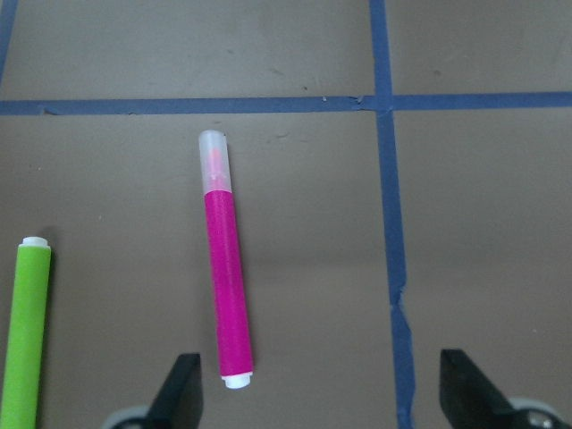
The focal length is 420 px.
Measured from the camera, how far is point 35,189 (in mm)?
237

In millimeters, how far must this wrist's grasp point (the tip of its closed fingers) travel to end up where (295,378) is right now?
51

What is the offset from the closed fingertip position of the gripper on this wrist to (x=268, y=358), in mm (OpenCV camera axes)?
(-21, 15, 48)

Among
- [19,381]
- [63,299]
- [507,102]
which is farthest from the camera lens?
[507,102]

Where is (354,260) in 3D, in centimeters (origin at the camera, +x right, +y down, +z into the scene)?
(3.5, 2.4, 22.0)

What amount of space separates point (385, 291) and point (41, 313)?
0.580ft

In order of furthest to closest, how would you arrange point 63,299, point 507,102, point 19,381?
point 507,102 → point 63,299 → point 19,381

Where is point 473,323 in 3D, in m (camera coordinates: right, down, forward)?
(0.093, 0.055, 0.209)

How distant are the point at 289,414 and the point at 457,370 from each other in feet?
0.325

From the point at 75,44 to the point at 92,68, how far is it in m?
0.023

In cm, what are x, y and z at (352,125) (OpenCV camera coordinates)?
(3.8, -5.2, 24.1)

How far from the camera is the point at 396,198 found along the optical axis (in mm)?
228

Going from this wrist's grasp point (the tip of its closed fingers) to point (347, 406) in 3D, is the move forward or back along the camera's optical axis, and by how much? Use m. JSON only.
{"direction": "forward", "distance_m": 0.041}

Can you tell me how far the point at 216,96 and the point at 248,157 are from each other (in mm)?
44

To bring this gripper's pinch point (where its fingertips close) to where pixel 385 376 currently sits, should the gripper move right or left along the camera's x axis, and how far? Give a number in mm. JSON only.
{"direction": "right", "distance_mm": 36}

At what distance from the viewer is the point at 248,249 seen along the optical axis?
223 millimetres

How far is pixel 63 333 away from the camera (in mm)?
215

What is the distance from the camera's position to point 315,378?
0.205m

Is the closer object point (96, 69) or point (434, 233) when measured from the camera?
point (434, 233)

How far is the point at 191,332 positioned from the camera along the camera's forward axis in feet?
0.698

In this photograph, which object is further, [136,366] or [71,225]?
[71,225]

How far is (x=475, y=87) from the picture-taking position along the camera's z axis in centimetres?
24.5

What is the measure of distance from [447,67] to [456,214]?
0.091 metres

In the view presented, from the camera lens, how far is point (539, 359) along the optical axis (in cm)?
20.3

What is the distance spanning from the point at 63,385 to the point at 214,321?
8.1 centimetres

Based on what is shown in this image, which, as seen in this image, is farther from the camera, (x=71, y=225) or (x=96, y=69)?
(x=96, y=69)

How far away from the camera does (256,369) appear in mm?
207
